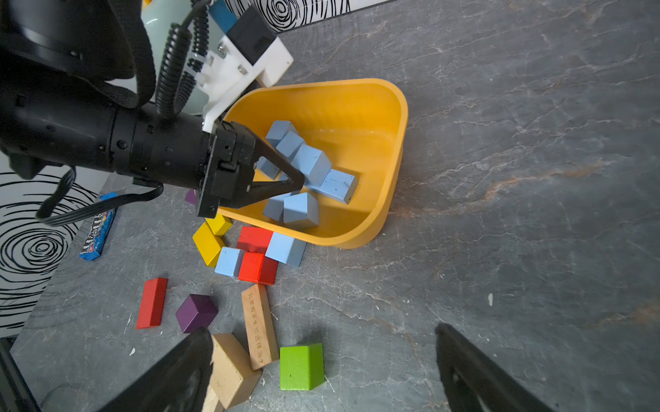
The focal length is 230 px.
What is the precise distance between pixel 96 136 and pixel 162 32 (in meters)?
0.251

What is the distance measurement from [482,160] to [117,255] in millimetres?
583

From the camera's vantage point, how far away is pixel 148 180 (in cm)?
18.3

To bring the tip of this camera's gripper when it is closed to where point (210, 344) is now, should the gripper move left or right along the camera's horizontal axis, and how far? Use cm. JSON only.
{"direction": "left", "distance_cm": 4.6}

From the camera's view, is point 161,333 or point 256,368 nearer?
point 256,368

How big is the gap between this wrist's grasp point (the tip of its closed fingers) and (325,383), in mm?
154

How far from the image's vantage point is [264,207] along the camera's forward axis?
1.001ft

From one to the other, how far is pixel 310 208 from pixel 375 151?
0.100 m

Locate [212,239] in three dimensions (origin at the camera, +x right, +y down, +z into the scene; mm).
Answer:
(-150, 44, 317)

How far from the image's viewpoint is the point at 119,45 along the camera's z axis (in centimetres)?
13.5

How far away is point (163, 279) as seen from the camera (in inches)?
13.38

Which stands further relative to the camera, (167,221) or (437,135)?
(167,221)

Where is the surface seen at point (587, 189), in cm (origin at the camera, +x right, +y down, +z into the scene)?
(21.2, -1.1, 18.4)

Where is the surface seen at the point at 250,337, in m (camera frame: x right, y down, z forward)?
(-0.075, 0.129, 0.241)

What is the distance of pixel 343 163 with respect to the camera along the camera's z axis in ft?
0.935

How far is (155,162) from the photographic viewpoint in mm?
168

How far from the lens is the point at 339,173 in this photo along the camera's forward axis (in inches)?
10.36

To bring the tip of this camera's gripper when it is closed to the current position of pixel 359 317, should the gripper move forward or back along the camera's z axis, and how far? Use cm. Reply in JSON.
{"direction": "forward", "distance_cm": 12.4}

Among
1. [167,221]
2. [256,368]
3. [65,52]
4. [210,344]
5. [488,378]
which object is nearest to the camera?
[488,378]

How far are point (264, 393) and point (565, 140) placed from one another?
0.356 metres

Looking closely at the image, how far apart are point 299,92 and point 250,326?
255 millimetres

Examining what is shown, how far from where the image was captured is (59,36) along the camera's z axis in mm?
119

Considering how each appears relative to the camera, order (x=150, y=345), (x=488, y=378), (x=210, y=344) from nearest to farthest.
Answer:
(x=488, y=378) < (x=210, y=344) < (x=150, y=345)

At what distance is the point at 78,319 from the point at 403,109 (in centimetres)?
59.5

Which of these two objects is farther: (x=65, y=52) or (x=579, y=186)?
(x=579, y=186)

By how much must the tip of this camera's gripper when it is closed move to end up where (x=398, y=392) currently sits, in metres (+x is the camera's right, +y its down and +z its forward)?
(0.061, 0.092, 0.092)

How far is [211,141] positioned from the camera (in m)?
0.177
